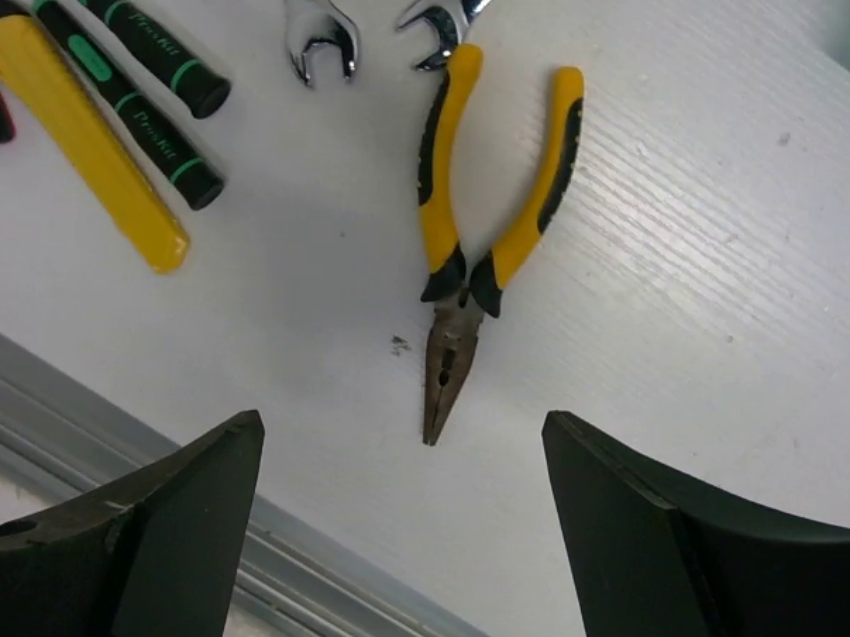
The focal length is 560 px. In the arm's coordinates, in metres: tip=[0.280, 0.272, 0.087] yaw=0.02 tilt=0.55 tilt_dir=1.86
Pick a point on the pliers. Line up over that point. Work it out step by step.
Pliers: pixel (460, 300)
Where the gripper would land: (436, 326)
Gap right in the image ≈ 0.010 m
Gap up in the image ≈ 0.011 m
Image right, in the arm's axes = (cos(yaw), sin(yaw)) = (cos(0.02), sin(0.02)) = (1.000, 0.020)
Image up, in the arm's axes = (-sin(yaw), cos(yaw)) = (-0.020, 1.000)
Move = gap right * image right + gap up * image up = 0.010 * (1.000, 0.020) + 0.011 * (-0.020, 1.000) = (0.010, 0.011) m
Goal = tip + move = (0.280, 0.272) + (0.010, 0.011) = (0.290, 0.283) m
Length of the move = sqrt(0.010^2 + 0.011^2) = 0.015 m
Lined up before moving (within 0.02 m)? 0.015 < 0.02, so yes
